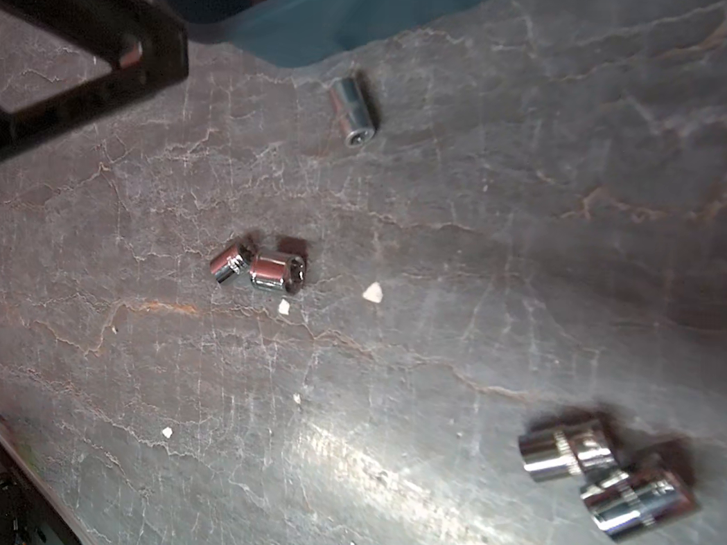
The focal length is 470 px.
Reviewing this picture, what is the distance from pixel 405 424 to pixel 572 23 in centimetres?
15.2

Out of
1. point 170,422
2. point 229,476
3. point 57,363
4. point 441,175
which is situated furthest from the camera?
point 57,363

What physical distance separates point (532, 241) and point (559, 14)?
0.074m

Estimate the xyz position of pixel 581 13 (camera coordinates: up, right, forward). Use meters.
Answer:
(0.082, 0.071, 0.193)

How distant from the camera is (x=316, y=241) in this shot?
231 mm

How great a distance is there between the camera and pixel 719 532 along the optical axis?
0.169 m

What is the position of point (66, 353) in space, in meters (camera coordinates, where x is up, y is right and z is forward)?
(-0.058, -0.231, 0.320)

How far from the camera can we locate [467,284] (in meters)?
0.202

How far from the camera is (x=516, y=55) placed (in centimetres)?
20.0

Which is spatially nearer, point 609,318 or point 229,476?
point 609,318

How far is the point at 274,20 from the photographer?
172mm

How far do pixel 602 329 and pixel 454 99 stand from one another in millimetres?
98

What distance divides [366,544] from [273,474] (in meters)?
0.056

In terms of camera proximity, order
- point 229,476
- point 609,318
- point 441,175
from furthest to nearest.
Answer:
point 229,476
point 441,175
point 609,318

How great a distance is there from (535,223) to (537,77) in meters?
0.049

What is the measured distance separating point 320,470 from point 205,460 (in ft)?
0.258

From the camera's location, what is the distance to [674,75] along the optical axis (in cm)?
18.2

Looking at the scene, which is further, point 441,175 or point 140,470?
point 140,470

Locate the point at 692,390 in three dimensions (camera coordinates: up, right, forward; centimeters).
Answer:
(-3.6, 9.9, 17.4)

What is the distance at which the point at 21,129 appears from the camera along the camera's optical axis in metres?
0.101

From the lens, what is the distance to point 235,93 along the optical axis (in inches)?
10.13

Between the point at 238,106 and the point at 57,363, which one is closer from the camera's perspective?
the point at 238,106

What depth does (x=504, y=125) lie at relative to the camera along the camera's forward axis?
20.0 cm
